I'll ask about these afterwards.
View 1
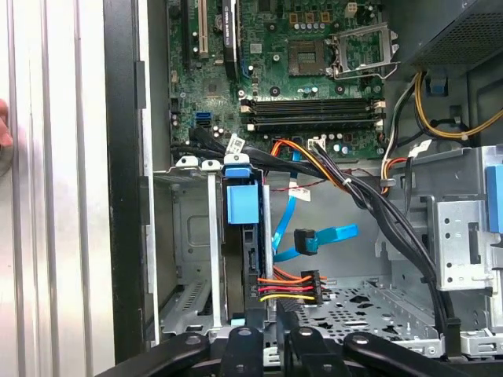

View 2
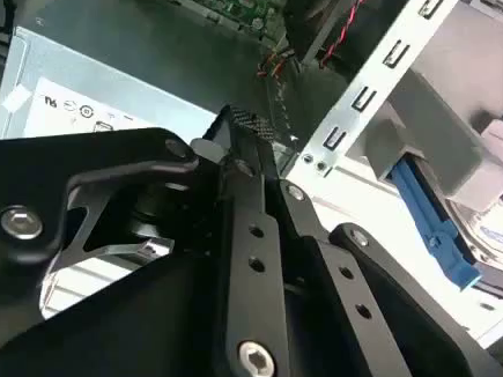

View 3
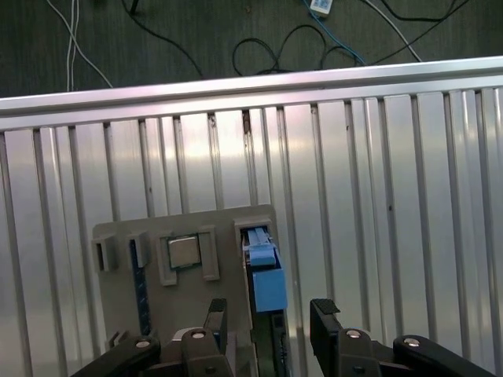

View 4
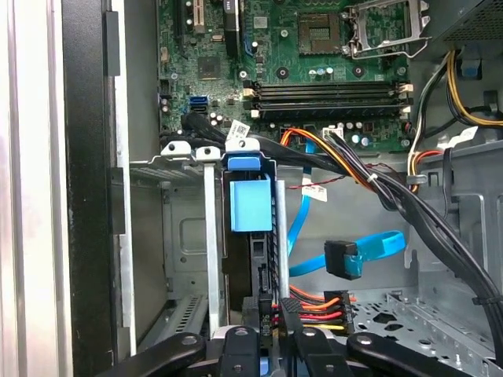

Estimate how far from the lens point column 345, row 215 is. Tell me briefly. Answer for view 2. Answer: Roughly 45.8 cm.
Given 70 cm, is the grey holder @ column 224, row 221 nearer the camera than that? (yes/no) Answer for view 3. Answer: yes
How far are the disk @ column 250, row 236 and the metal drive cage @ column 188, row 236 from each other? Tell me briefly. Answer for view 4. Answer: Estimated: 16.2 cm.
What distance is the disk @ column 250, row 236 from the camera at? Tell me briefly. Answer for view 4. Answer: About 16.4 cm from the camera.
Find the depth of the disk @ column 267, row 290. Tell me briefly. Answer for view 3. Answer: Approximately 20.3 cm.
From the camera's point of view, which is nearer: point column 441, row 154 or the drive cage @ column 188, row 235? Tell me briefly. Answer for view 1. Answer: Point column 441, row 154, I think.
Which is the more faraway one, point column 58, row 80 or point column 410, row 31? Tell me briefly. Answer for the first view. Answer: Point column 58, row 80, it's more distant.
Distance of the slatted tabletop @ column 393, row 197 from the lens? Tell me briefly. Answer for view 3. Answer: Its depth is about 37.1 cm.
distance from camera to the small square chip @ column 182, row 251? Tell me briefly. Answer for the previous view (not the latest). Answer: Close to 34.3 cm.
